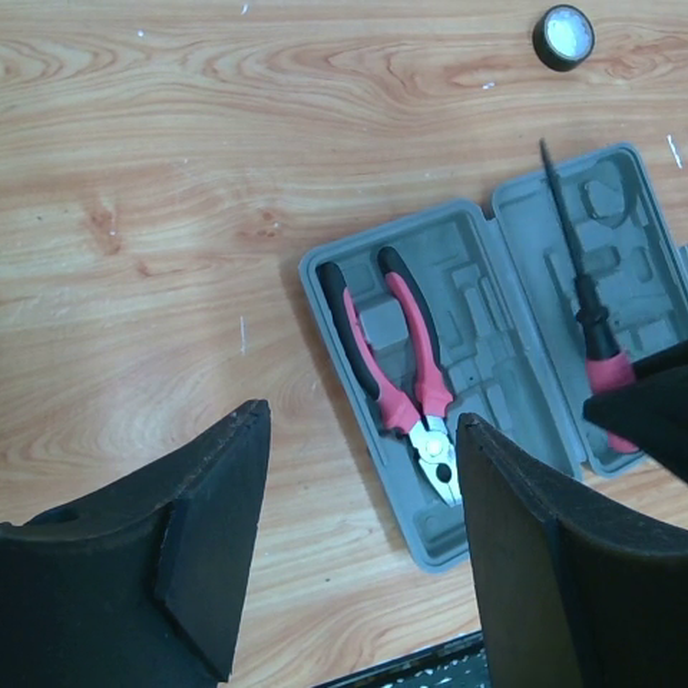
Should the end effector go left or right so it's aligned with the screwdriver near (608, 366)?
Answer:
Right, judging by the image.
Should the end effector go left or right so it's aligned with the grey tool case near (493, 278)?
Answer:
Right, judging by the image.
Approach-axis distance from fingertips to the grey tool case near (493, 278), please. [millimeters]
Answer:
Close to 178 millimeters.
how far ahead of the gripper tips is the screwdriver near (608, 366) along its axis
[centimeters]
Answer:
That'd be 9.0 centimeters.
